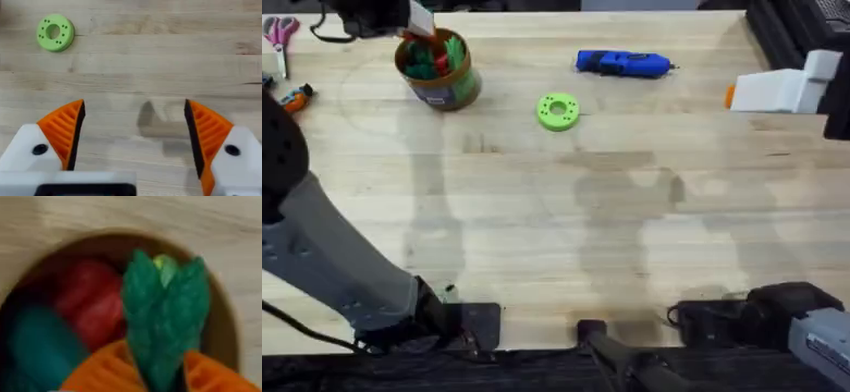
<question>Estimate depth: the spot at (223,255). (Unit: centimeters) Roughly is fine.</question>
<answer>37 cm</answer>
<question>Estimate depth: the bucket at (15,338). (Unit: centimeters) Roughly is fine.</question>
<answer>21 cm</answer>
<question>Estimate depth: the spot at (258,307). (Unit: centimeters) Roughly is fine.</question>
<answer>38 cm</answer>
<question>Estimate depth: the spot at (243,287). (Unit: centimeters) Roughly is fine.</question>
<answer>38 cm</answer>
<question>Estimate depth: the spot at (192,207). (Unit: centimeters) Roughly is fine.</question>
<answer>36 cm</answer>
<question>Estimate depth: the spot at (237,240). (Unit: centimeters) Roughly is fine.</question>
<answer>37 cm</answer>
